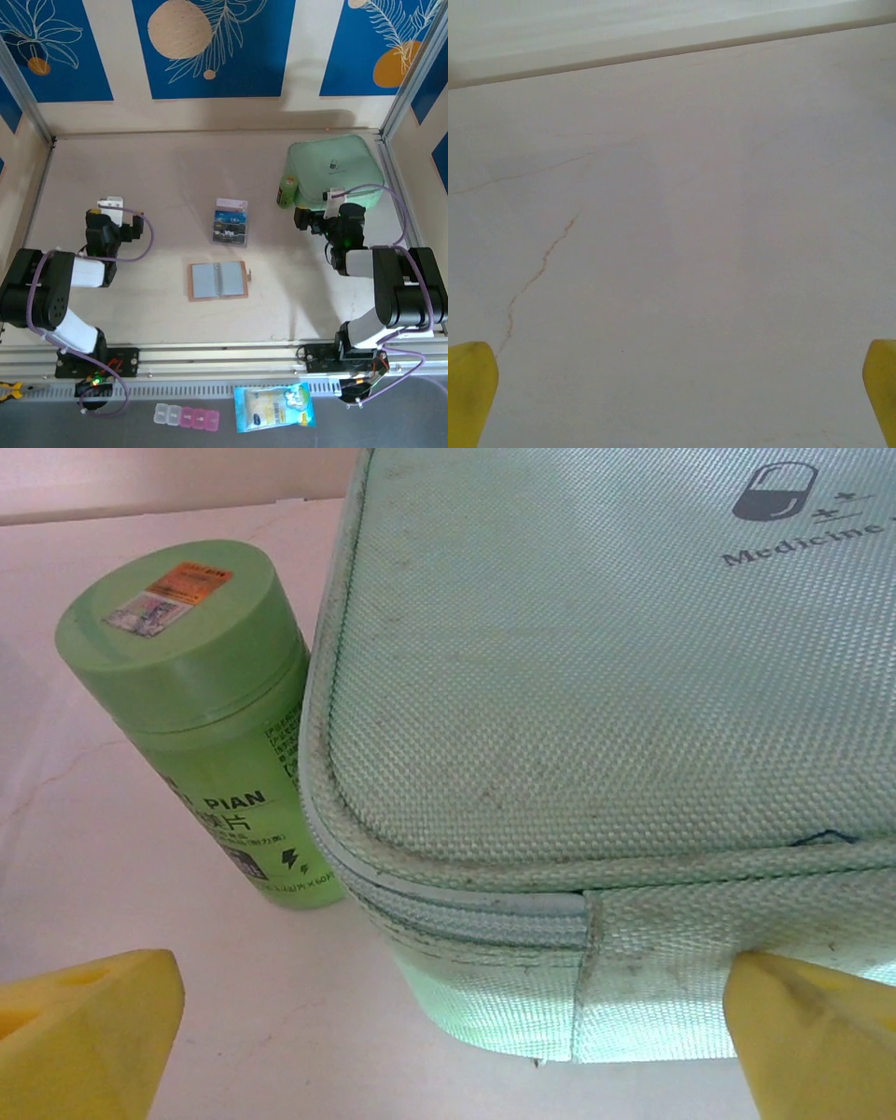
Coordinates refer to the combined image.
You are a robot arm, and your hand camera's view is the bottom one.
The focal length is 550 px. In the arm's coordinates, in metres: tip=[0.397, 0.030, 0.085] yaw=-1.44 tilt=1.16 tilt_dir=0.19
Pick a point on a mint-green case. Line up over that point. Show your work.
Mint-green case: at (602, 686)
Going straight down, the gripper lands at: (455, 986)
Offset right in the picture ~ 0.031 m
Offset up in the picture ~ 0.047 m
Picture right, in the arm's axes = (cos(yaw), sin(yaw)) = (cos(-1.44), sin(-1.44)) = (0.130, -0.991)
Picture up, in the arm's axes = (-sin(yaw), cos(yaw)) = (0.991, 0.130)
Move = offset right * picture right + offset up * picture up = 0.031 * (0.130, -0.991) + 0.047 * (0.991, 0.130) = (0.051, -0.025) m
New position = tip + move = (0.397, 0.030) + (0.051, -0.025) = (0.448, 0.005) m
Length of the move = sqrt(0.051**2 + (-0.025)**2) = 0.057 m
Lined up before moving (within 0.02 m)? 0.057 >= 0.02, so no
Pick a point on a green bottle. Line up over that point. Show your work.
Green bottle: at (210, 701)
Going straight down, the gripper lands at: (455, 986)
Offset right in the picture ~ -0.049 m
Offset up in the picture ~ 0.054 m
Picture right, in the arm's axes = (cos(yaw), sin(yaw)) = (cos(-1.44), sin(-1.44)) = (0.130, -0.991)
Picture up, in the arm's axes = (-sin(yaw), cos(yaw)) = (0.991, 0.130)
Move = offset right * picture right + offset up * picture up = -0.049 * (0.130, -0.991) + 0.054 * (0.991, 0.130) = (0.047, 0.056) m
New position = tip + move = (0.397, 0.030) + (0.047, 0.056) = (0.444, 0.086) m
Length of the move = sqrt(0.047**2 + 0.056**2) = 0.073 m
Lined up before moving (within 0.02 m)? 0.073 >= 0.02, so no
